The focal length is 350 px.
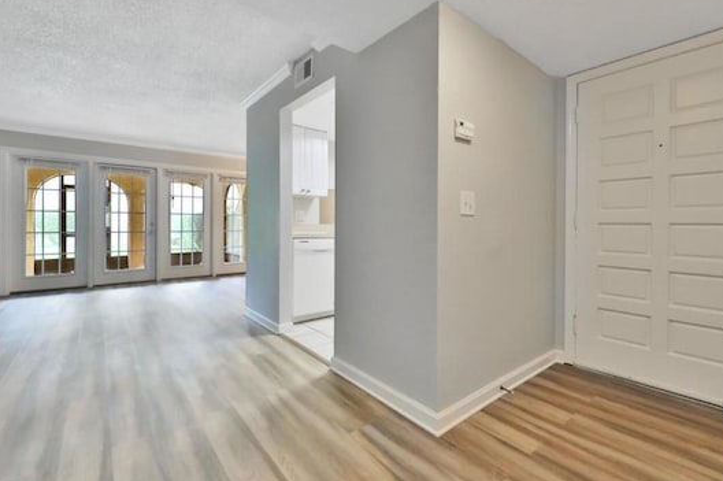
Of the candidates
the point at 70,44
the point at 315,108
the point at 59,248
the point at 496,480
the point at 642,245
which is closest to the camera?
the point at 496,480

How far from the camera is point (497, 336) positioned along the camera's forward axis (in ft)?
6.83

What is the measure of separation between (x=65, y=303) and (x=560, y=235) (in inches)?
220

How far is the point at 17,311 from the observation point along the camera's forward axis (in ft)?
13.3

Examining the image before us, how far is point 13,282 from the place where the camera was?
16.5ft

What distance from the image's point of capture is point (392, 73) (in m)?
1.91

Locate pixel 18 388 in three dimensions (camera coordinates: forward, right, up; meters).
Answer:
(2.16, -2.04, -0.88)

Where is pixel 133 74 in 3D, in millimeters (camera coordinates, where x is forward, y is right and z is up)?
(3120, -2041, 1495)

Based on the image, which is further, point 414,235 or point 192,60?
point 192,60

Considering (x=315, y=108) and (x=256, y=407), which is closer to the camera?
(x=256, y=407)

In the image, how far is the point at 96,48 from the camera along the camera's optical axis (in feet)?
8.67

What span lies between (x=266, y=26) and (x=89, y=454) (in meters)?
2.56

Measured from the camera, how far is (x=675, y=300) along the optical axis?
2040 millimetres

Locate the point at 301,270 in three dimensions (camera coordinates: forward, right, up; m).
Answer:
(3.45, -0.58, -0.29)

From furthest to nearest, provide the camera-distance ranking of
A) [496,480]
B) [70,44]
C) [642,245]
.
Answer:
[70,44] → [642,245] → [496,480]

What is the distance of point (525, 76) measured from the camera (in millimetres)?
2220

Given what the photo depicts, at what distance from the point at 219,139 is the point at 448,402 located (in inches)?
211

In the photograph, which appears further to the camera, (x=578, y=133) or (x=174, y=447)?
(x=578, y=133)

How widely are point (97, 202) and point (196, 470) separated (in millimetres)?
5650

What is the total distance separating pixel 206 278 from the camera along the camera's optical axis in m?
6.51

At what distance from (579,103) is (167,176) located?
6284 mm

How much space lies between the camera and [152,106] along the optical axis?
4.03m

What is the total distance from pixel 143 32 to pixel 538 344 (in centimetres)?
352
